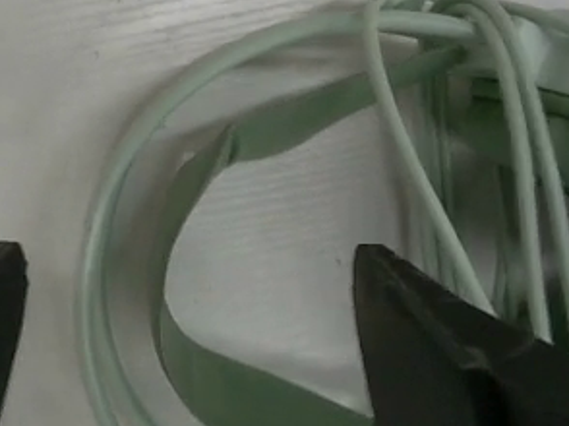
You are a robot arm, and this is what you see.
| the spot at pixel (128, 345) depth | 0.27 metres. |
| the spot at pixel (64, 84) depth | 0.25 metres. |
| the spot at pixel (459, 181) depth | 0.28 metres. |
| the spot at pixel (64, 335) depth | 0.26 metres. |
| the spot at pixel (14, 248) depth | 0.14 metres. |
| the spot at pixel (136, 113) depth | 0.26 metres. |
